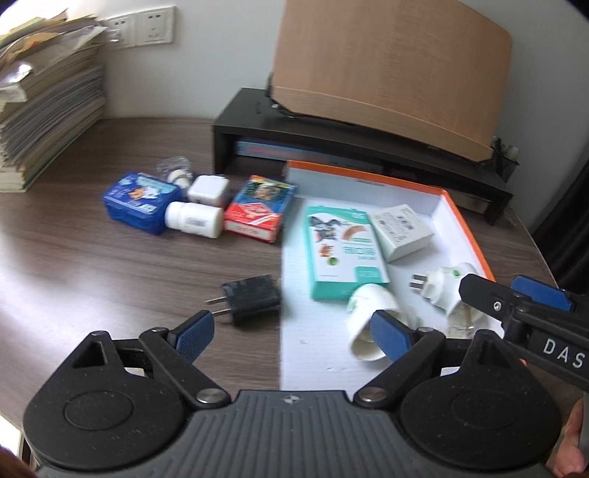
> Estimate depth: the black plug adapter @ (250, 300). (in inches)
8.7 in
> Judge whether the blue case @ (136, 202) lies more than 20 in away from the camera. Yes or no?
no
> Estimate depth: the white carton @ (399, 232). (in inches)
11.7 in
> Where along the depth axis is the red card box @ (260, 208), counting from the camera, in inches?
11.9 in
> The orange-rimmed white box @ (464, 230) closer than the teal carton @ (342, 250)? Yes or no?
no
